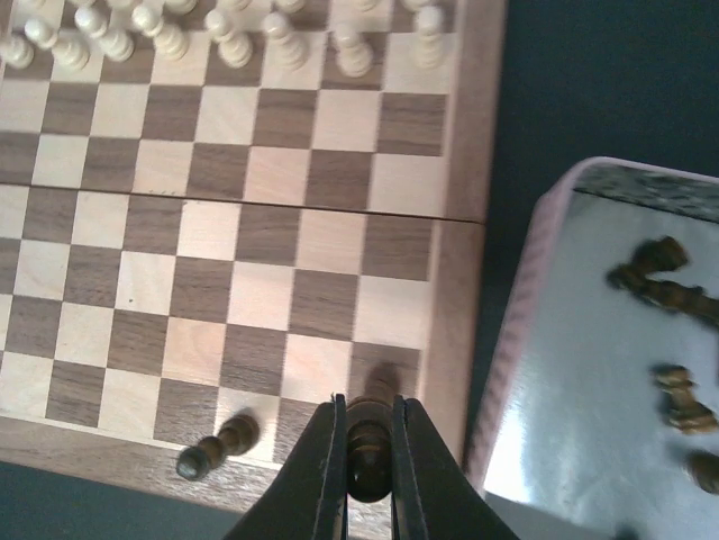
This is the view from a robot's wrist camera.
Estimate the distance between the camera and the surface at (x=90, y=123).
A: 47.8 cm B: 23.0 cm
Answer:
B
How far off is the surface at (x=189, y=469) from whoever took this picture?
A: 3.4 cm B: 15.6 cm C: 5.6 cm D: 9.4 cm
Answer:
B
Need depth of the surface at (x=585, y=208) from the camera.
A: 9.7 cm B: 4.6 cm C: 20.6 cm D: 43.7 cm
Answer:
C
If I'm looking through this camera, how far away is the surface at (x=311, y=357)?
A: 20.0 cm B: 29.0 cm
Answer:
A
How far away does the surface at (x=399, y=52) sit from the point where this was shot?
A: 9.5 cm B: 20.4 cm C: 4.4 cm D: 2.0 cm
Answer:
B
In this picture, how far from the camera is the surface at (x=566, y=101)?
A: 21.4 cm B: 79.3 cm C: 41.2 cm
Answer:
A
